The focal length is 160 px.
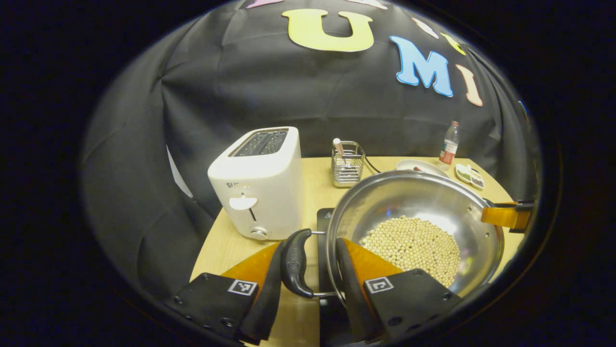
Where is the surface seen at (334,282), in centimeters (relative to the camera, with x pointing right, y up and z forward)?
(2.0, -9.0, 8.8)

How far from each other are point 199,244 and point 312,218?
512 mm

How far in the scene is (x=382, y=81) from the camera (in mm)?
386

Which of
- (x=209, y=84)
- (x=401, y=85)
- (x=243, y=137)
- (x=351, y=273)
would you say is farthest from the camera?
(x=401, y=85)

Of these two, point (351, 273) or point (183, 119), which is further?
point (183, 119)

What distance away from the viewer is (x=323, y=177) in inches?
17.87

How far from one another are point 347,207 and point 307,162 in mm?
378

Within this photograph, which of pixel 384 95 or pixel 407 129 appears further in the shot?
pixel 407 129

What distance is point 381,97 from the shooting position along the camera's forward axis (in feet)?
1.38

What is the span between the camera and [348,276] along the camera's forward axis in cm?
7.6

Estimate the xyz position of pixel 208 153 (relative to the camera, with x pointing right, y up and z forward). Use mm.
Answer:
(-380, 101, 496)

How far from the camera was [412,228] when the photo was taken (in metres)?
0.20

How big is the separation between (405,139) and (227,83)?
0.70 m

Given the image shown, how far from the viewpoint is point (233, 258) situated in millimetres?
214

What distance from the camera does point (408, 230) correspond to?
0.20 m

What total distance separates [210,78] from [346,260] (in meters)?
0.61

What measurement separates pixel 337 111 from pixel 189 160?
0.61 metres

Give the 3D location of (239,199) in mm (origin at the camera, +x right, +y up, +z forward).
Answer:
(-85, -33, 177)

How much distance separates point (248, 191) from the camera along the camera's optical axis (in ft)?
0.57

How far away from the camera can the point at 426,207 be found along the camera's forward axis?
0.705 ft

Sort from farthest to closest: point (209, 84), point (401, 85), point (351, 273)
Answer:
1. point (401, 85)
2. point (209, 84)
3. point (351, 273)

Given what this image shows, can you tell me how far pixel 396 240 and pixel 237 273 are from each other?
0.21m

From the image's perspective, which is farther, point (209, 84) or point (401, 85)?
point (401, 85)
